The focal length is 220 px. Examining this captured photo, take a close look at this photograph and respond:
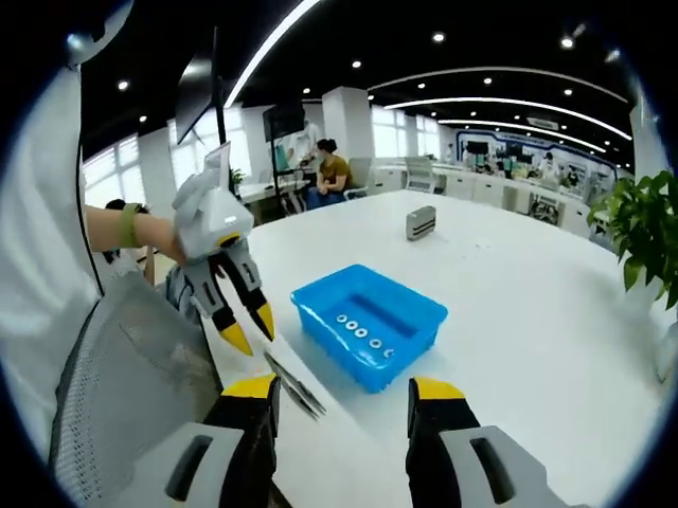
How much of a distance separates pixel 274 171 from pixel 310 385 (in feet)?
6.205

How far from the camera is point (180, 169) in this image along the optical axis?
283.3cm

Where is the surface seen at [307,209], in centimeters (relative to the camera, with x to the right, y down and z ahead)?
(-32.9, -57.7, 207.2)

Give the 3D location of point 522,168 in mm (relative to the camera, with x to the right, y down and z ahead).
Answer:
(4023, -2242, 3384)

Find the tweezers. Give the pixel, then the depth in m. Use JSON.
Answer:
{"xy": [293, 388], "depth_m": 0.216}

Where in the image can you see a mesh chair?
[127,370]

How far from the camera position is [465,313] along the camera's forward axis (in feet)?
0.961

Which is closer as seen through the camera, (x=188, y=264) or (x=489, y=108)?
(x=188, y=264)

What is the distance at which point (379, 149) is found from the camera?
470.3 cm

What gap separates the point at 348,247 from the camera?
0.542 m

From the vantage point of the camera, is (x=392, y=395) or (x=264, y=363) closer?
(x=392, y=395)

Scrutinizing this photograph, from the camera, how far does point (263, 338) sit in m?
0.290

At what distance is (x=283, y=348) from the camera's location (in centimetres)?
27.2

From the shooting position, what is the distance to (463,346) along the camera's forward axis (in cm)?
24.2

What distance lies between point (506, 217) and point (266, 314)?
913 mm

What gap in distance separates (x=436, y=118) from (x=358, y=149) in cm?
362.6

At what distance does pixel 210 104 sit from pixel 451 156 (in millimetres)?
6675

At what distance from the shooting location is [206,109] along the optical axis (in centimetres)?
50.4

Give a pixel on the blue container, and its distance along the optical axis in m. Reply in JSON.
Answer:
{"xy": [408, 344], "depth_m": 0.196}

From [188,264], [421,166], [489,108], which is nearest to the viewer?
[188,264]
